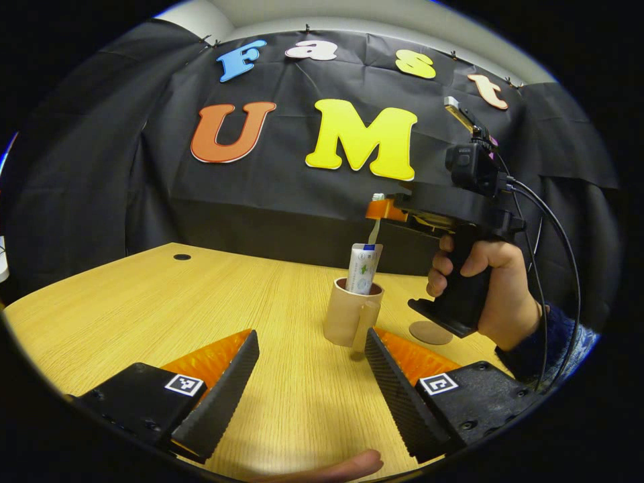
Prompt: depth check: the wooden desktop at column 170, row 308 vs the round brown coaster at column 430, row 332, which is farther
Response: round brown coaster

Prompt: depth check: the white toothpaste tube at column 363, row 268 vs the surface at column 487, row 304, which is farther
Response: white toothpaste tube at column 363, row 268

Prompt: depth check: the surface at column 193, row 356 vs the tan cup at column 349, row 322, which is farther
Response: tan cup at column 349, row 322

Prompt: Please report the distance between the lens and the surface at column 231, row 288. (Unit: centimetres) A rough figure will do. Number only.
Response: 39

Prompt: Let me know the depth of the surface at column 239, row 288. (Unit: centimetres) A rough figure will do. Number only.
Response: 40

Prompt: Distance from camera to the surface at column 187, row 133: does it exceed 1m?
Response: No

